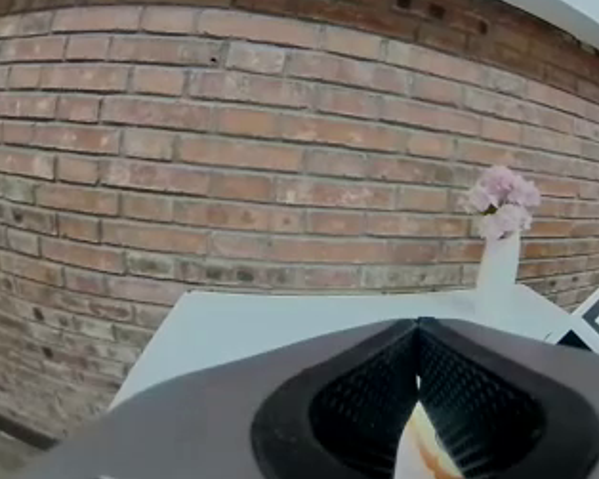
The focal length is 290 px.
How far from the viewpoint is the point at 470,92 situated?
0.472 meters

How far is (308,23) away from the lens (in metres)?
0.457

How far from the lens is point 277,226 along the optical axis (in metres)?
0.578

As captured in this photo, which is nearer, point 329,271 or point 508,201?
point 508,201

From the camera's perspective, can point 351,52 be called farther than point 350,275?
No

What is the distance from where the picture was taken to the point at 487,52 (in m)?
0.438

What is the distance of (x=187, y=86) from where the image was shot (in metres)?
0.507

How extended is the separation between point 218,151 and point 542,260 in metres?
0.822

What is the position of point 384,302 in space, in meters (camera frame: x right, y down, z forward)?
(0.170, 0.137, 0.594)

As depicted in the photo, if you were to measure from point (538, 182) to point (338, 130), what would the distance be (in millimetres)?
513

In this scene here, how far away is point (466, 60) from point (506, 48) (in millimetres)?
119

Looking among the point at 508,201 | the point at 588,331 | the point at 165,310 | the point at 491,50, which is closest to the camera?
the point at 588,331

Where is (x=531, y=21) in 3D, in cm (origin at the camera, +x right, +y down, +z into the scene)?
(49.9, -51.4, 39.6)

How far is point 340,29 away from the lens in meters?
0.456

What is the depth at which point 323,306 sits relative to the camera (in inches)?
23.12

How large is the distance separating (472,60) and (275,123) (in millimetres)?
430

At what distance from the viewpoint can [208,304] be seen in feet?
1.909

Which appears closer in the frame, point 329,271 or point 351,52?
point 351,52

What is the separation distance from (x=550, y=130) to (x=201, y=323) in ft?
2.831

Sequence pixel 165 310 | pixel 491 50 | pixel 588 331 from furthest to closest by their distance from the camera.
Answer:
pixel 165 310, pixel 491 50, pixel 588 331

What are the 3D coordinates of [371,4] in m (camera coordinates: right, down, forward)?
(0.101, -0.446, 0.434)

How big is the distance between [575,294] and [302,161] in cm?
90.3

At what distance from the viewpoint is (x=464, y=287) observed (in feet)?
2.015
